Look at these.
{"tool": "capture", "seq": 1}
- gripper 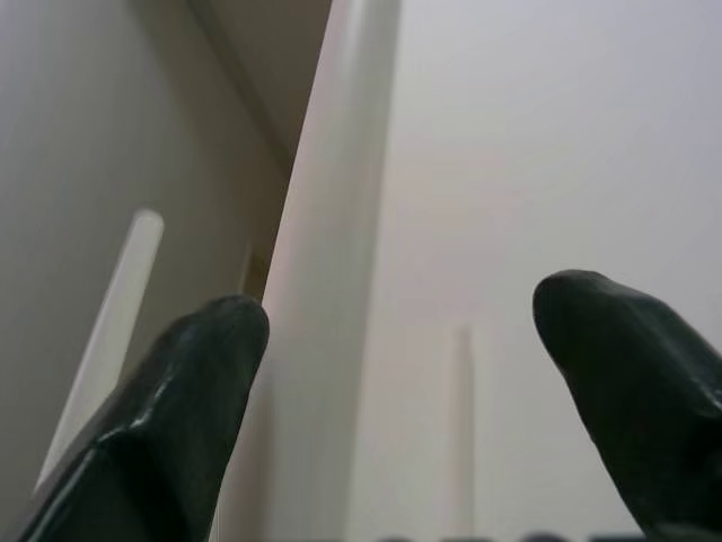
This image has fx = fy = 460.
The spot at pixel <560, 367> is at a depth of 3.5 inches.
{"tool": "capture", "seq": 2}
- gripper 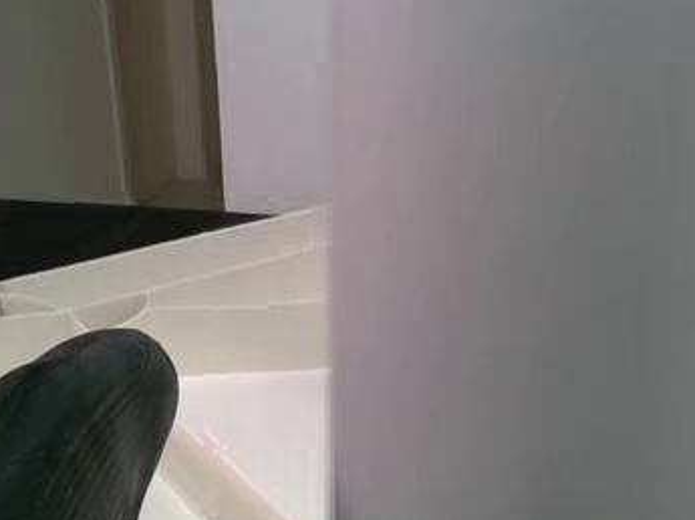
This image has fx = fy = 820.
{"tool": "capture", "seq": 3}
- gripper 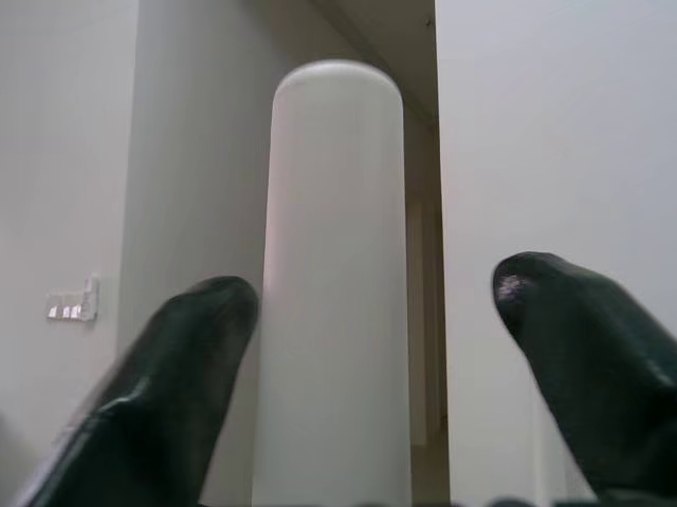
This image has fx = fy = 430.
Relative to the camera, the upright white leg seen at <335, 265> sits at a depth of 3.6 inches.
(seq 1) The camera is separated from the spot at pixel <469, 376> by 5.6 inches.
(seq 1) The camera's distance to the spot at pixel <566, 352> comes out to 3.2 inches.
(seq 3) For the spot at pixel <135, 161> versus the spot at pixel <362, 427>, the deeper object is the spot at pixel <135, 161>.
